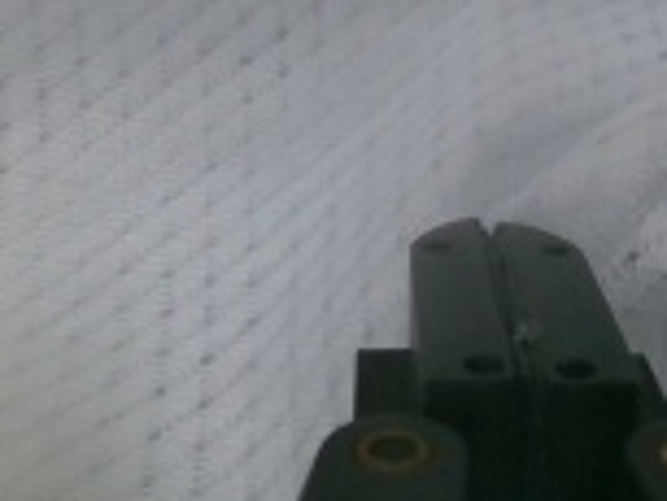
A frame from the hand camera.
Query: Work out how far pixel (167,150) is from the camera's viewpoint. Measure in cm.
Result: 14.6 centimeters
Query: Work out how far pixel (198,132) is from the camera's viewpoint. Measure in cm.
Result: 14.7 centimeters
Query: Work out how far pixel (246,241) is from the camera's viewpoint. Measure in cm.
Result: 13.8 centimeters
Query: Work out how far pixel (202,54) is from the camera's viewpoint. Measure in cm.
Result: 14.9 centimeters
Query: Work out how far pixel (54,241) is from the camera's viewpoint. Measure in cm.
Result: 14.2 centimeters
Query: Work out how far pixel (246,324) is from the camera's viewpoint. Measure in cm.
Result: 13.0 centimeters
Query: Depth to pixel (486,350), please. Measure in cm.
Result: 8.5 centimeters
